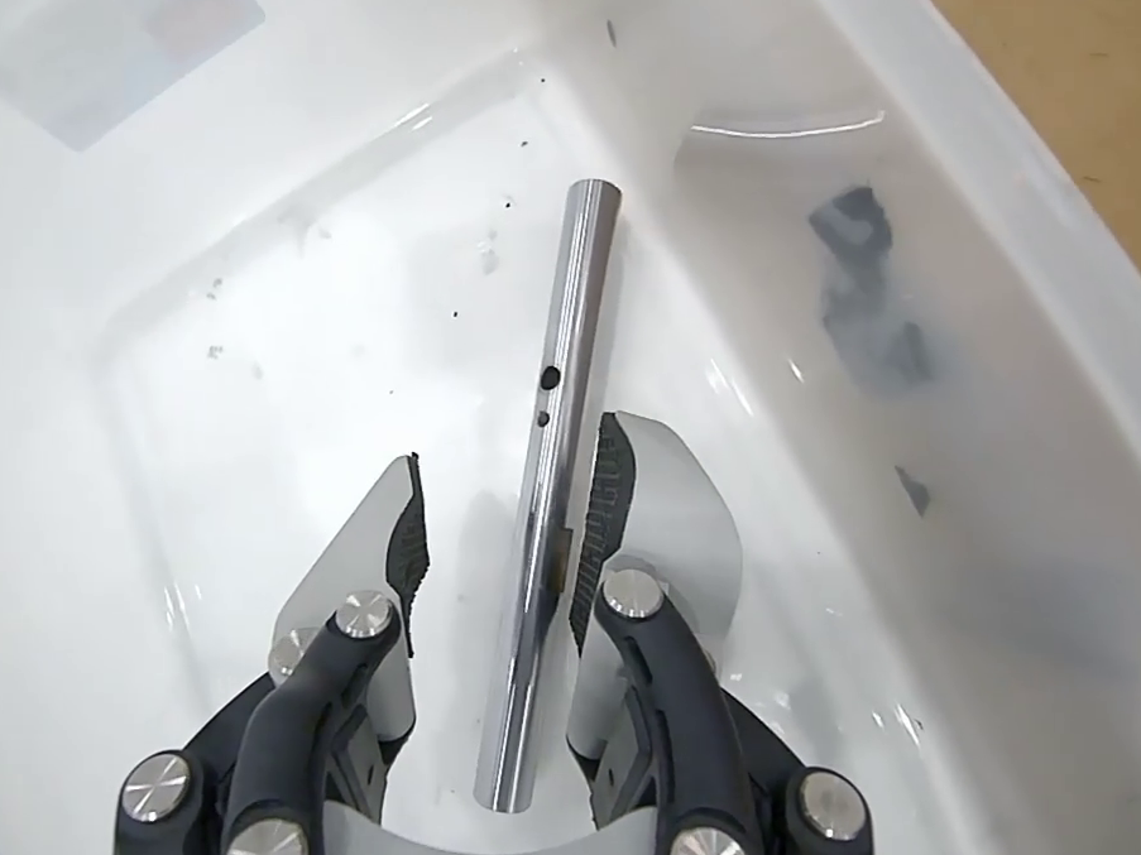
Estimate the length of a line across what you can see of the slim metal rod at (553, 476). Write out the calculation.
True size ≈ 14.9 cm
Opposite edges: (501, 811), (599, 181)
Size in the image = √((599 − 501)² + (811 − 181)²) = 638 px
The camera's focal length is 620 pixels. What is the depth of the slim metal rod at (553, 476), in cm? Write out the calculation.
Depth = focal length × true size ÷ size in the image = 620 × 14.9 ÷ 638 = 14.5 cm
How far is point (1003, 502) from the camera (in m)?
0.072
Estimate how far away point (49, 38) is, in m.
0.130
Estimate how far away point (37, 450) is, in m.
0.211
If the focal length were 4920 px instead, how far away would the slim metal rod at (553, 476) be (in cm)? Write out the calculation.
Depth = focal length × true size ÷ size in the image = 4920 × 14.9 ÷ 638 = 114.9 cm
